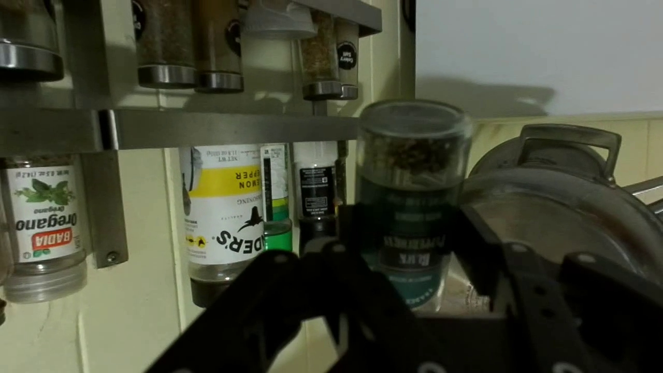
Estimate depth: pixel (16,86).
257 mm

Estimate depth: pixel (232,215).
306 mm

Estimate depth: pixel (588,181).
334 mm

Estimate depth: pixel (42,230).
232 mm

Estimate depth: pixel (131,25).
314 mm

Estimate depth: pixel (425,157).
132 mm

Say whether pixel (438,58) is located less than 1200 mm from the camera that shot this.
yes

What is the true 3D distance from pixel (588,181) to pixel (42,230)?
415 mm

